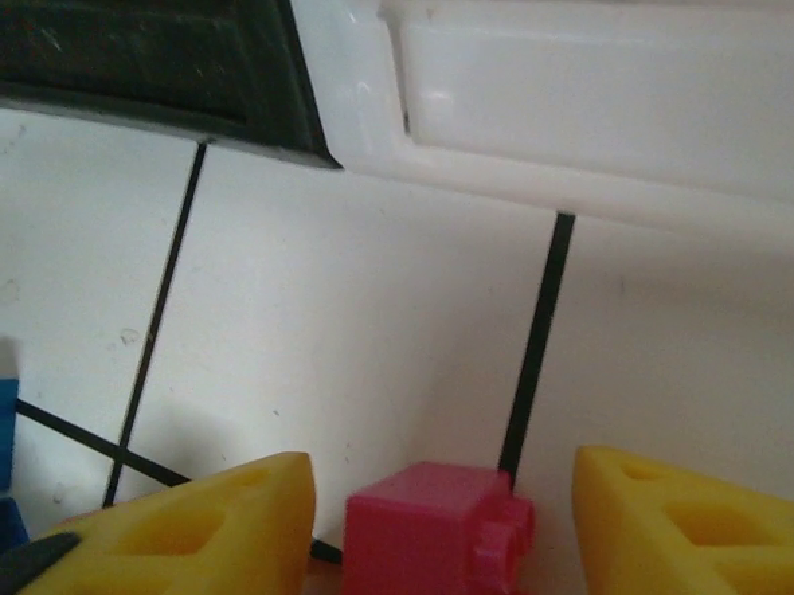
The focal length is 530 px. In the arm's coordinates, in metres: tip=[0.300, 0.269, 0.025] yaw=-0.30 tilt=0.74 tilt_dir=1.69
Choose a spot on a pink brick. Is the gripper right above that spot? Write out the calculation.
Pink brick: at (430, 532)
Spot straight below the gripper: (441, 478)
Gap right in the image ≈ 0.005 m, ignoring height (the point only appears left of the landing spot because of the viewpoint)
Gap up in the image ≈ -0.005 m
Image right, in the arm's axes = (cos(yaw), sin(yaw)) = (cos(-0.30), sin(-0.30)) = (0.955, -0.296)
Image up, in the arm's axes = (-sin(yaw), cos(yaw)) = (0.296, 0.955)
Move = gap right × image right + gap up × image up = 0.005 × (0.955, -0.296) + (-0.005) × (0.296, 0.955) = (0.003, -0.006) m
New position = tip + move = (0.300, 0.269) + (0.003, -0.006) = (0.303, 0.263) m
Distance to move = √(0.003² + (-0.006)²) = 0.007 m
Lined up (within 0.02 m)? 0.007 < 0.02, so yes
